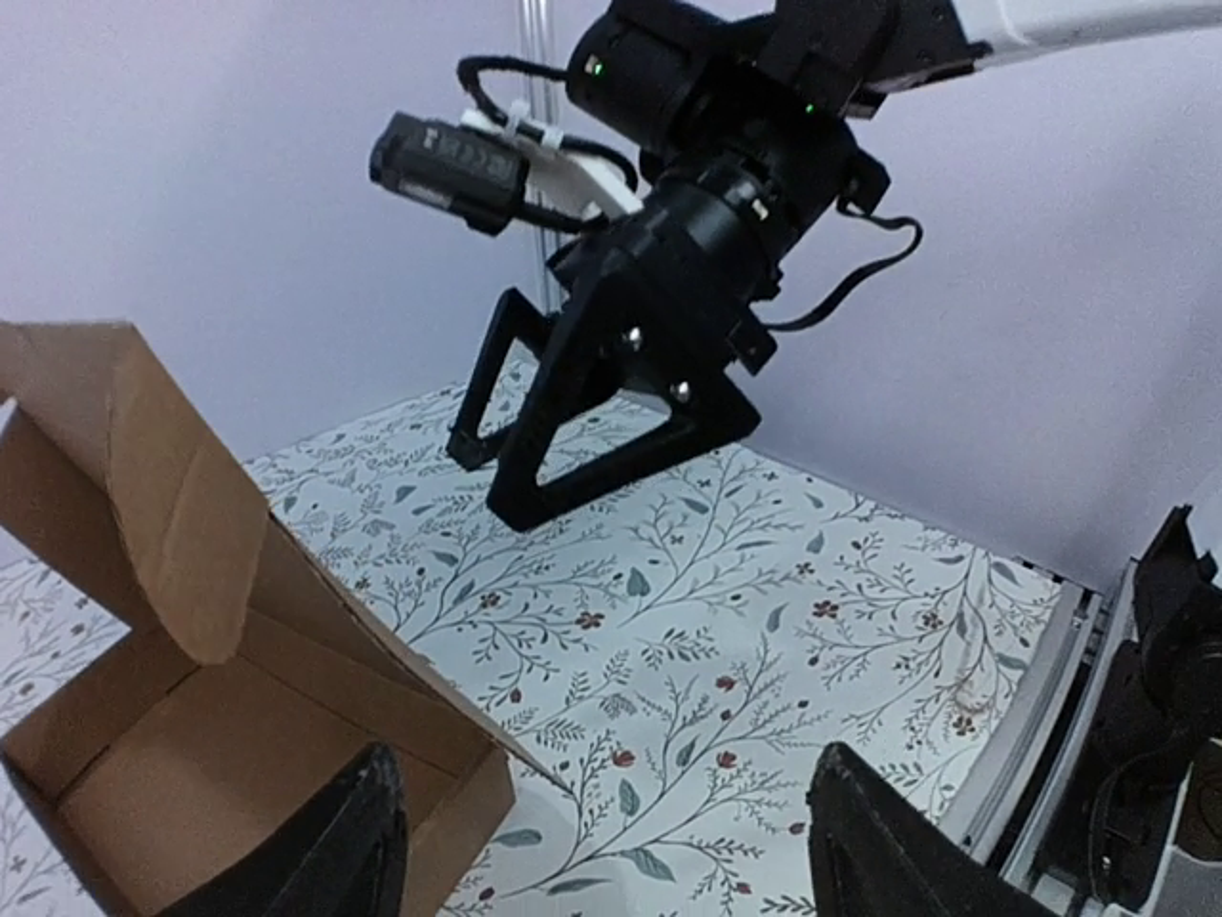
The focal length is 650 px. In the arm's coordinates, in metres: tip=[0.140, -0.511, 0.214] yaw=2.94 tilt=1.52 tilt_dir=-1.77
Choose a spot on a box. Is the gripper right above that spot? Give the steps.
Box: at (252, 677)
Spot straight below the gripper: below the image
Error right in the image ≈ -0.239 m
Error up in the image ≈ 0.200 m
Image right, in the arm's axes = (cos(yaw), sin(yaw)) = (cos(2.94), sin(2.94)) = (-0.980, 0.200)
Image up, in the arm's axes = (-sin(yaw), cos(yaw)) = (-0.200, -0.980)
Move = error right × image right + error up × image up = -0.239 × (-0.980, 0.200) + 0.200 × (-0.200, -0.980) = (0.194, -0.244) m
Goal = tip + move = (0.140, -0.511) + (0.194, -0.244) = (0.334, -0.755) m
Distance to move = √(0.194² + (-0.244)²) = 0.312 m
Lined up (within 0.02 m)? 0.312 ≥ 0.02, so no
